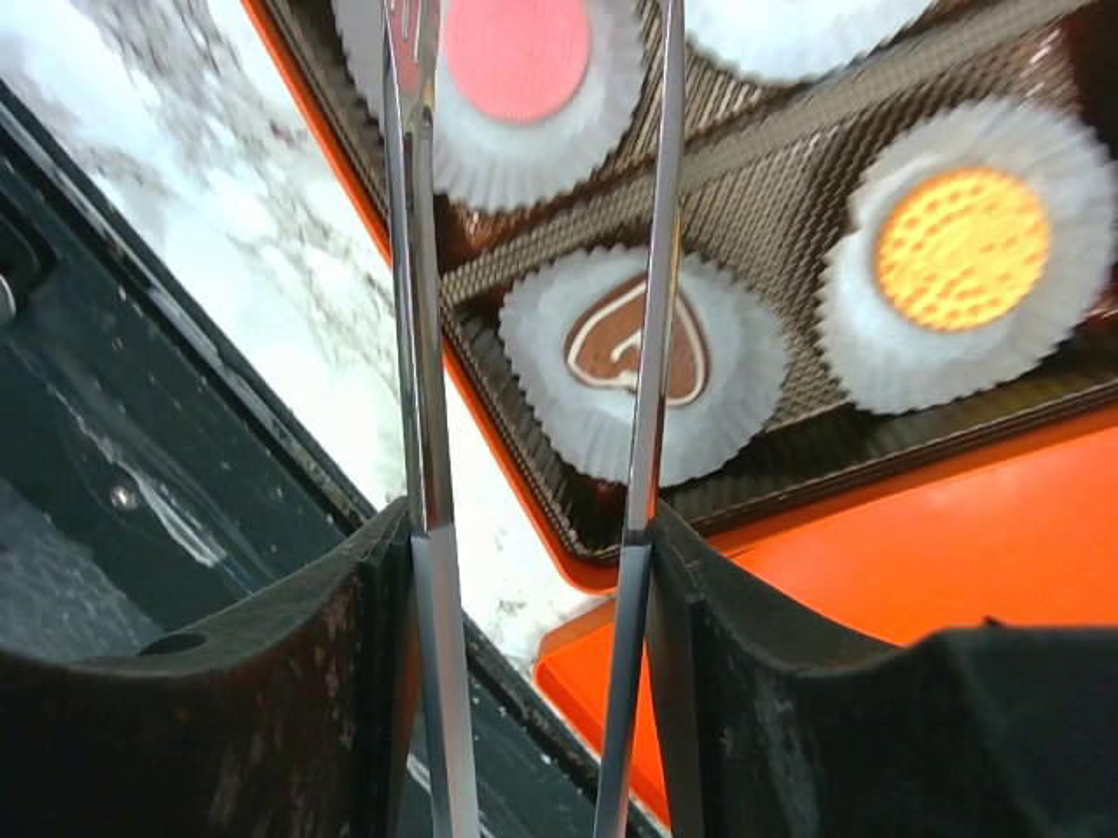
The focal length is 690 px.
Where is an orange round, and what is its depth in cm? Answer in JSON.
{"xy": [961, 245], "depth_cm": 20.4}
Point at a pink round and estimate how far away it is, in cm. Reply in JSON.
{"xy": [516, 53], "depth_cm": 20.6}
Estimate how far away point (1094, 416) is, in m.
0.186
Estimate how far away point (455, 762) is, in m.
0.121
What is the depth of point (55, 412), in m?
0.300
